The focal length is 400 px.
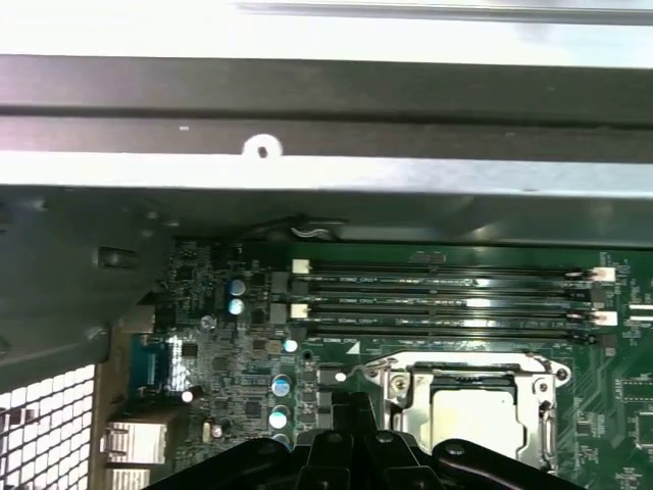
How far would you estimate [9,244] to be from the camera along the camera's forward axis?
0.273 ft

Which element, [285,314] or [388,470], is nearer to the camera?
[388,470]

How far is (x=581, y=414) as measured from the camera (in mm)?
198

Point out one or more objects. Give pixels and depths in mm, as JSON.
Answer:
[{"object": "cpu", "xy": [478, 422], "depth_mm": 189}, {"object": "case wall", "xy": [305, 113], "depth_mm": 57}]

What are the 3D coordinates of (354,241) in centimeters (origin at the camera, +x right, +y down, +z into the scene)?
(1.4, -0.4, 19.8)

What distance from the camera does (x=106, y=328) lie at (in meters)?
0.14

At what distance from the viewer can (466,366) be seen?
7.76 inches

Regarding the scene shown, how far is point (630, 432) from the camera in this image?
0.646 feet

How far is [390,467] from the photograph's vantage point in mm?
93

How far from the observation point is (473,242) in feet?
0.66

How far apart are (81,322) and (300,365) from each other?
105 mm

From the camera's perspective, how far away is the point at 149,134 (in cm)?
5.7

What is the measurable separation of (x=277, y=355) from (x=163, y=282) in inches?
2.67

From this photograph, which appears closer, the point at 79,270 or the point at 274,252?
the point at 79,270

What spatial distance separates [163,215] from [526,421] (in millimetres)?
186

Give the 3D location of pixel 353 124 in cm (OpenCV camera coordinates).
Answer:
(0.4, -1.8, 5.7)

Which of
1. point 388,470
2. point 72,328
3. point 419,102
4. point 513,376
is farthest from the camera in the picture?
point 513,376

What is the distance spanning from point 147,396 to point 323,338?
8.9cm
